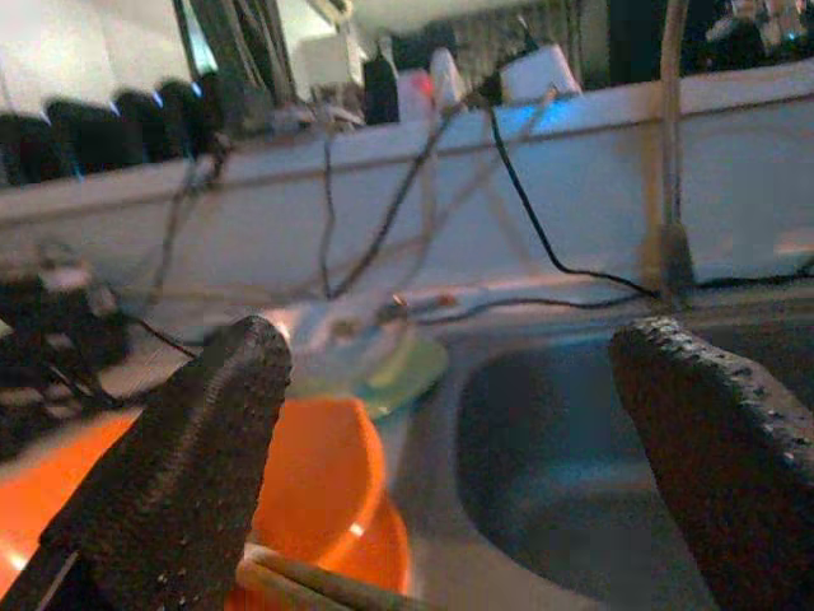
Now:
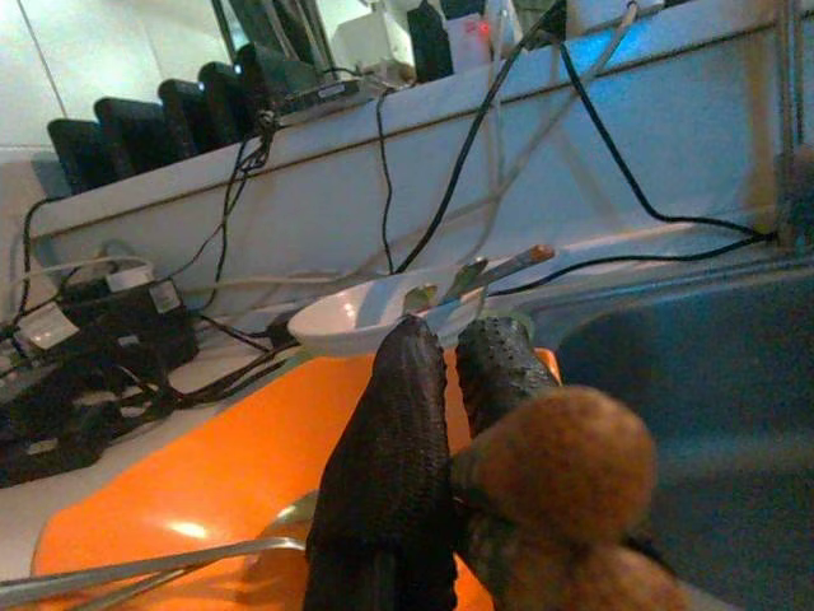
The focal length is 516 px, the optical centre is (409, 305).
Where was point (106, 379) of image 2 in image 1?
[33, 378]
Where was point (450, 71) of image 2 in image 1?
[396, 118]
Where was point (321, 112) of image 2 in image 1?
[273, 143]
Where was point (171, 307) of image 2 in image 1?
[105, 310]
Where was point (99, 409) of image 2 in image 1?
[26, 409]
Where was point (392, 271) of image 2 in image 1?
[328, 294]
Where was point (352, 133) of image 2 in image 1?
[301, 164]
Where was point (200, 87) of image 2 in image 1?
[157, 101]
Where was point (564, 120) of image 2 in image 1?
[491, 175]
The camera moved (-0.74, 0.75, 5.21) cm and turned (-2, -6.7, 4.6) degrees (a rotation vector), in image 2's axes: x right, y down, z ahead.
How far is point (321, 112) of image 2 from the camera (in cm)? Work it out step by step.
Same point in image 1: (273, 143)
Lens distortion: small
Without the rotation = (273, 143) rotated by (2, 6.7, -4.6) degrees = (322, 136)
Parallax in y = 136 − 112 = 24 px
Pixels from centre = 136 − 305 = -169 px
Depth = (focal length × move down − pixels from centre × move ahead) ÷ parallax = (516 × 0.75 − (-169) × 5.21) ÷ 24 = (387 − (-880.49)) ÷ 24 = 1267.49 ÷ 24 = 52.8 cm
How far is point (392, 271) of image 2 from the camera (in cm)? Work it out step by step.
Same point in image 1: (328, 294)
Lens distortion: small
Without the rotation = (328, 294) rotated by (2, 6.7, -4.6) degrees = (388, 280)
Parallax in y = 280 − 271 = 9 px, too small to triangulate
Depth ≈ 58.0 cm
